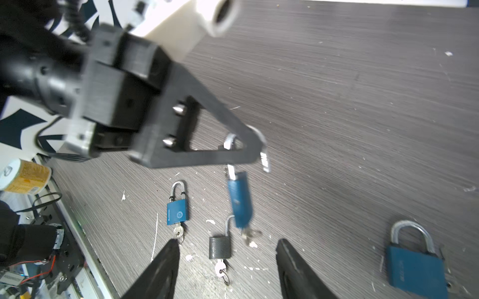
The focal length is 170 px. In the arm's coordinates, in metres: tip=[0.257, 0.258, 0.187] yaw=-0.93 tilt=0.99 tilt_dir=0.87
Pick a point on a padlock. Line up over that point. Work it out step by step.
Padlock: pixel (240, 199)
Spot straight below the gripper: (266, 245)
Offset right in the image ≈ 0.003 m
Offset up in the image ≈ 0.029 m
Image right, in the arm's axes = (cos(yaw), sin(yaw)) = (cos(-0.93), sin(-0.93)) = (0.598, -0.802)
Image up, in the arm's axes = (-sin(yaw), cos(yaw)) = (0.802, 0.598)
Move = offset right * image right + offset up * image up = 0.003 * (0.598, -0.802) + 0.029 * (0.802, 0.598) = (0.025, 0.015) m
New position = tip + move = (0.257, 0.258) + (0.025, 0.015) = (0.282, 0.273) m
Distance to move = sqrt(0.025^2 + 0.015^2) = 0.029 m
Lined up before moving (within 0.02 m)? 0.029 >= 0.02, so no
